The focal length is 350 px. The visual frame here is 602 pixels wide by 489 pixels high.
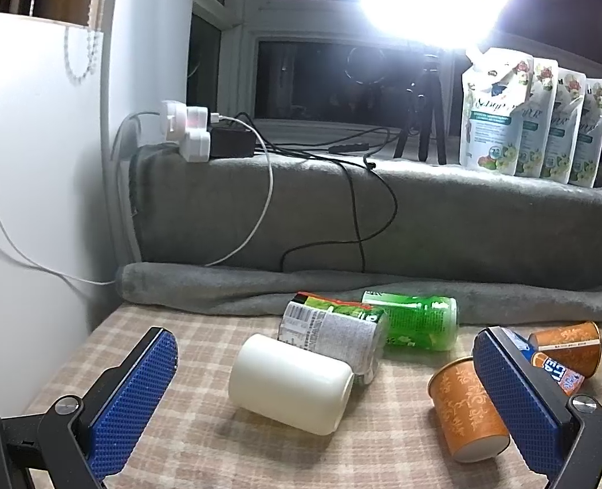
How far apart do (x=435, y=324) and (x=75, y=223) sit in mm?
472

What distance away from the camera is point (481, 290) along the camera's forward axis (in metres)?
0.43

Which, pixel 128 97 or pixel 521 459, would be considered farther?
pixel 128 97

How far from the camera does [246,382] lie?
0.28 metres

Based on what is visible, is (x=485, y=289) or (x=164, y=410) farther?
(x=485, y=289)

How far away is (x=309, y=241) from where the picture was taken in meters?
0.46

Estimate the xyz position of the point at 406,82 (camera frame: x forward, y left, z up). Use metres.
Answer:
(1.072, -0.353, 0.552)

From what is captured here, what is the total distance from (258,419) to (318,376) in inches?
3.18

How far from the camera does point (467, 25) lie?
41.4cm

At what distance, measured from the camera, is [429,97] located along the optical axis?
45.8 cm

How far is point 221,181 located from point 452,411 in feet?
1.22

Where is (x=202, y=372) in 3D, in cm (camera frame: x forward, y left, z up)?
(34.9, 10.6, -13.6)

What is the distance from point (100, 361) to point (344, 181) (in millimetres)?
366

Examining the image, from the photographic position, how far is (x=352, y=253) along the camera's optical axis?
18.15 inches

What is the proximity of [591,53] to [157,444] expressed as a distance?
169.6 cm

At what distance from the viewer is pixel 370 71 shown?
3.536ft

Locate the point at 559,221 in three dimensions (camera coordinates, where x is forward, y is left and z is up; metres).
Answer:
(0.413, -0.376, 0.030)

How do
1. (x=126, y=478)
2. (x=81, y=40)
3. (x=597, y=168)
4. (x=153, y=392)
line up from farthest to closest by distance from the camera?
(x=597, y=168) → (x=81, y=40) → (x=126, y=478) → (x=153, y=392)

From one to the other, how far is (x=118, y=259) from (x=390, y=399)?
17.59 inches

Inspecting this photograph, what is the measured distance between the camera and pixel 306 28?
989 millimetres

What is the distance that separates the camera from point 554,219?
41.3cm

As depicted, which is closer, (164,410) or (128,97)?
(164,410)

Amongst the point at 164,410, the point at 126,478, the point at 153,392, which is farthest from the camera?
the point at 164,410
